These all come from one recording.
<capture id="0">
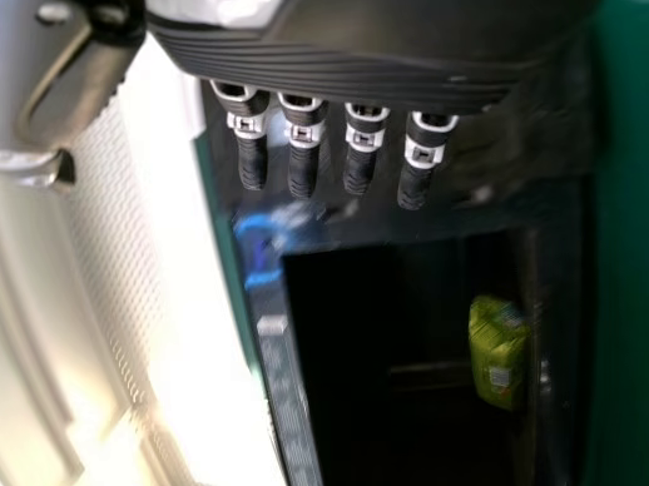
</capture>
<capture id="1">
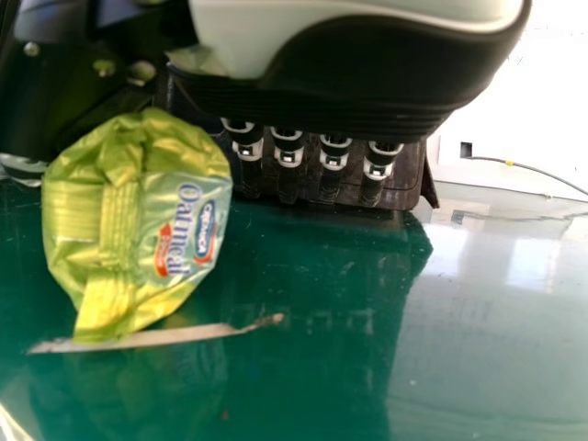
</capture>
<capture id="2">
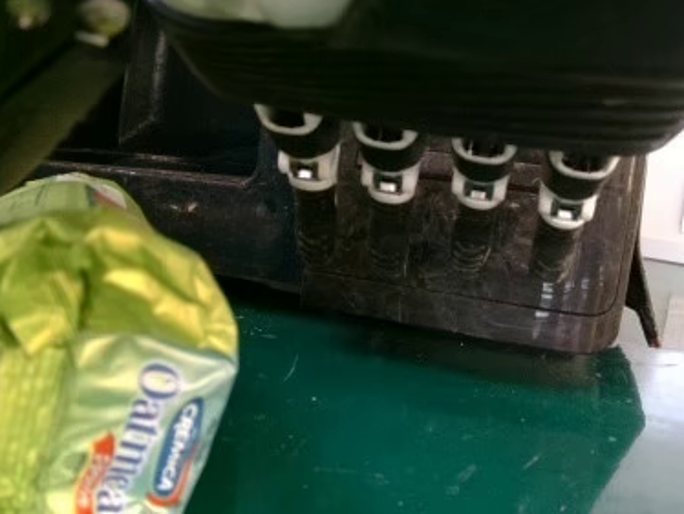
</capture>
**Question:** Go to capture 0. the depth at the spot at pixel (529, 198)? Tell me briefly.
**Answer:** 29.7 cm or so.

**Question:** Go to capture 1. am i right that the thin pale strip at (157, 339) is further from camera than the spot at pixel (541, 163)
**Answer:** No.

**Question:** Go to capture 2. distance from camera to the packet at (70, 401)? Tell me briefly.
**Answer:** It's 8.8 cm away.

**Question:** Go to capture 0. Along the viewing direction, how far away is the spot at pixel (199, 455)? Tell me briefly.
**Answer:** That's 79.8 cm.

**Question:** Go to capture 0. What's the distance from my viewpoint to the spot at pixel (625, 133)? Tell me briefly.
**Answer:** About 23.0 cm from the camera.

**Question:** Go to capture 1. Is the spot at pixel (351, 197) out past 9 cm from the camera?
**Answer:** Yes.

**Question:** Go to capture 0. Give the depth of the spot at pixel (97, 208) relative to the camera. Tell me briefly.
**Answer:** It's roughly 67.2 cm from the lens.

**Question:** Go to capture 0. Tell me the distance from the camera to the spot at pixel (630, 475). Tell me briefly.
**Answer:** Depth: 24.9 cm.

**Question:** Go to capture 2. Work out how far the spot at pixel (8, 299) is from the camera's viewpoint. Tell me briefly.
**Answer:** The depth is 8.6 cm.

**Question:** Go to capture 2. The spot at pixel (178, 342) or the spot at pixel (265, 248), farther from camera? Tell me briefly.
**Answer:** The farther one is the spot at pixel (265, 248).

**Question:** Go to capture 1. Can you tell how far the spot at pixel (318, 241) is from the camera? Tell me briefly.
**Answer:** Roughly 16.9 cm from the viewpoint.

